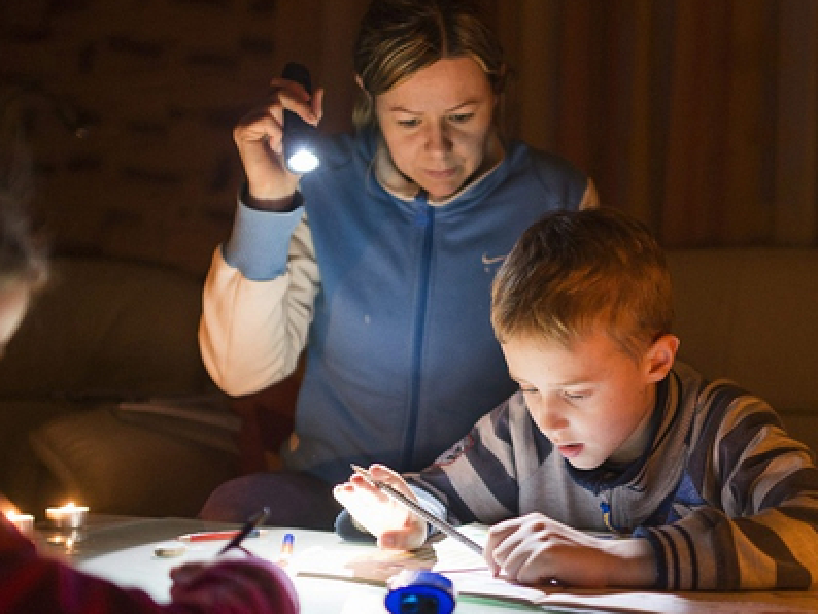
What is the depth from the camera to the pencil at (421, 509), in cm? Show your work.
Opposite edges: (356, 465), (483, 553)
True span parallel to the image plane ~ 17.2 cm
Apparent span = sqrt((483 - 356)**2 + (553 - 465)**2) = 155 px
Focal length ~ 1140 px
Depth = focal length * true span / apparent span = 1140 * 17.2 / 155 = 126.5 cm
